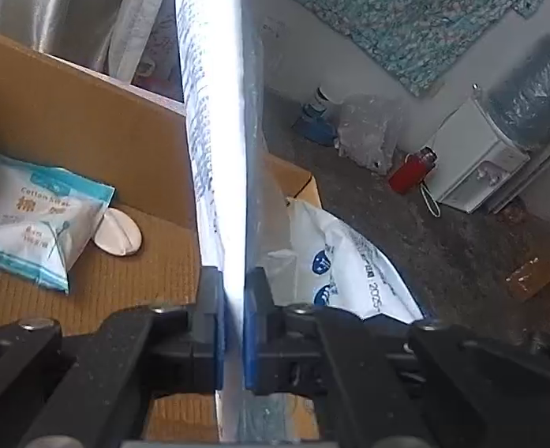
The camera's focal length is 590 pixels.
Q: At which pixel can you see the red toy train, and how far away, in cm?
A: No red toy train visible.
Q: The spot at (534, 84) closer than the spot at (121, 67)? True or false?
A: False.
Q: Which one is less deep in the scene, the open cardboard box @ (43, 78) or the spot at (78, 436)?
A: The spot at (78, 436).
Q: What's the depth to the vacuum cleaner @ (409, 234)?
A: No vacuum cleaner visible.
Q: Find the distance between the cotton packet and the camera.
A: 44.7 centimetres.
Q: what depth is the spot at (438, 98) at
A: 209.8 centimetres.
